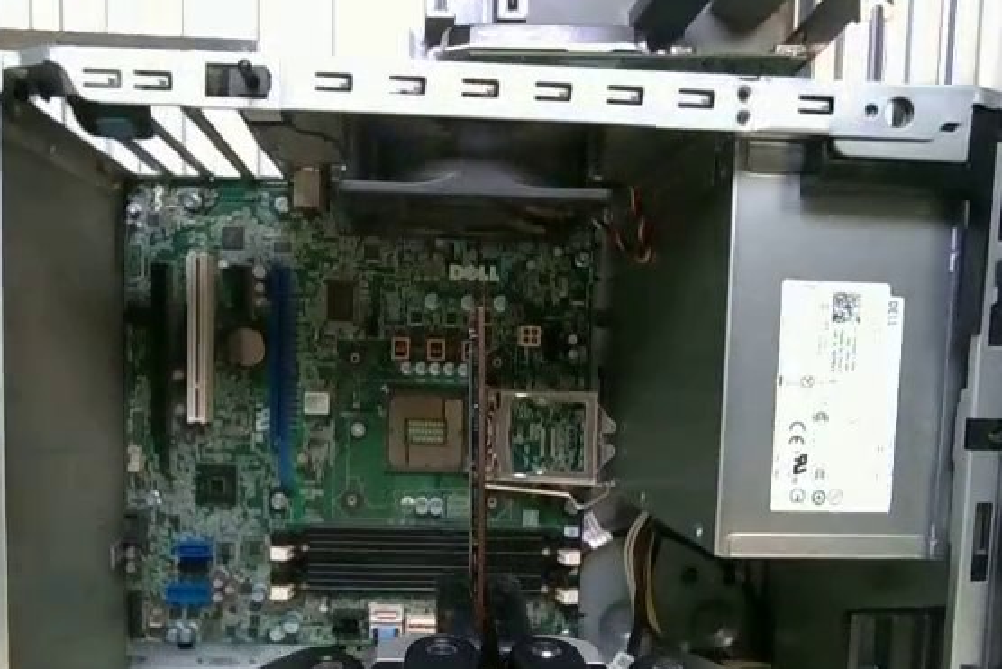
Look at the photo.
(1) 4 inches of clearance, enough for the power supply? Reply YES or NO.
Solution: NO
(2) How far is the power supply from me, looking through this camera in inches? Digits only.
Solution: 9.4
